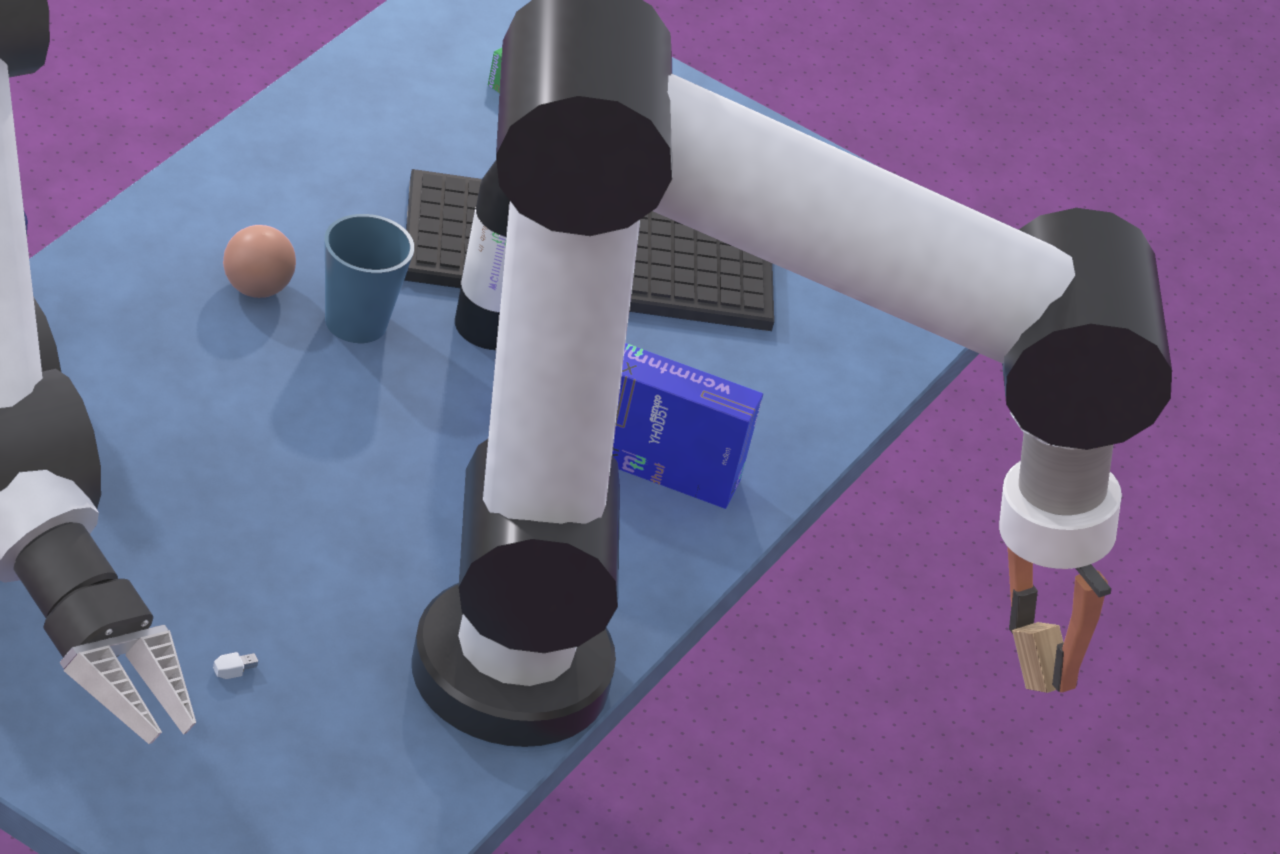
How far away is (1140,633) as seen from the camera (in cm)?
380.5

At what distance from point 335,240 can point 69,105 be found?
1.275 meters

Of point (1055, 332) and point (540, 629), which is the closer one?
point (1055, 332)

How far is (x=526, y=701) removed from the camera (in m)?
2.645

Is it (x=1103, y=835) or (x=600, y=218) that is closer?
(x=600, y=218)

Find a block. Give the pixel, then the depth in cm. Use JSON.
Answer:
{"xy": [1037, 654], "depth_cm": 267.2}

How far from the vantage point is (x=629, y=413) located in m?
2.851

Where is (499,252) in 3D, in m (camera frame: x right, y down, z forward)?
(-0.108, -0.134, 2.901)

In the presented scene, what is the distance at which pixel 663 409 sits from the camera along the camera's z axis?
9.311 ft

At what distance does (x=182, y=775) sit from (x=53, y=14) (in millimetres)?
1829

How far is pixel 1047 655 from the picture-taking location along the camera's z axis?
2.674 metres

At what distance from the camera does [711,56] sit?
4400mm

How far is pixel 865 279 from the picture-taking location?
241.2 cm

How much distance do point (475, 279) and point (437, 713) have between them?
41.5cm

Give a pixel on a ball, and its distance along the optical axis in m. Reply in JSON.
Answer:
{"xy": [259, 261], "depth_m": 2.924}

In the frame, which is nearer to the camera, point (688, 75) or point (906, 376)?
point (906, 376)

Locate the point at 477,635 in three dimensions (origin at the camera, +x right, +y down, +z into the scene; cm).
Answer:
(-11.4, 14.6, 264.4)

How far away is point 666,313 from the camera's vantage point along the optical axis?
302.9cm

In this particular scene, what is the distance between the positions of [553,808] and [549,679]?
847 mm
